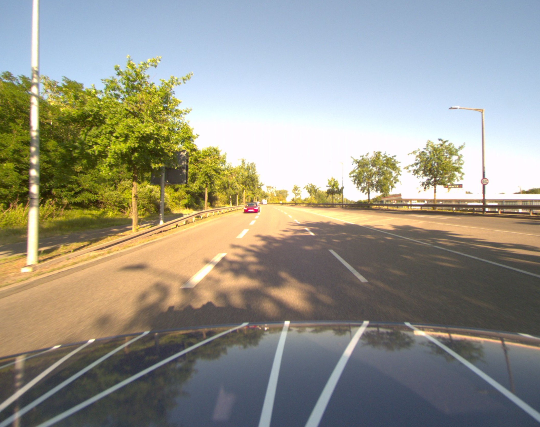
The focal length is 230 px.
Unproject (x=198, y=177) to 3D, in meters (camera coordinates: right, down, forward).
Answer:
(-7.22, -3.70, 24.52)

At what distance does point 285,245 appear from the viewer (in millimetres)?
8860

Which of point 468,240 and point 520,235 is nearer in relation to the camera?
point 468,240

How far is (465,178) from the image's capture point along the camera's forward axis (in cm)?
2072

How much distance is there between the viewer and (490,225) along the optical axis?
11.7 m

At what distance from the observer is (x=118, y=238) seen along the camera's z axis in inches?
421

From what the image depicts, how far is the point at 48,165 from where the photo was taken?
17.1 metres

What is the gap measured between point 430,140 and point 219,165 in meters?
22.2

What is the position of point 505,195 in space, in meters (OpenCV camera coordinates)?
(43.29, -3.39, 39.37)

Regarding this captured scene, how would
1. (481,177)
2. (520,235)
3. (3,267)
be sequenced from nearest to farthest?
(3,267)
(520,235)
(481,177)

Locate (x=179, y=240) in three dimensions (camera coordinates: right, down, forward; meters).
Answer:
(-4.01, 1.21, 11.00)

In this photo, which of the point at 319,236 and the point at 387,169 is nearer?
the point at 319,236

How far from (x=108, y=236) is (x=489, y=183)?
25.4 meters

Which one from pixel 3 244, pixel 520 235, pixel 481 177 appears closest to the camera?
pixel 520 235

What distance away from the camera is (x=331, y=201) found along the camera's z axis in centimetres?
5565

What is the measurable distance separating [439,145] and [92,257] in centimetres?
2841

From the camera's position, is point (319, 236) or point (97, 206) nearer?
point (319, 236)

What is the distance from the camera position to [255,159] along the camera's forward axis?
38341 mm

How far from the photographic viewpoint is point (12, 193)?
1415 centimetres

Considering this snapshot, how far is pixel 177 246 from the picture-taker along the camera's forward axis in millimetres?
9661

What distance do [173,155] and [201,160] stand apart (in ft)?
33.9

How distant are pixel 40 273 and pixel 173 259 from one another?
2.83 meters

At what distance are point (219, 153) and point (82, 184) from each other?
10.6 m
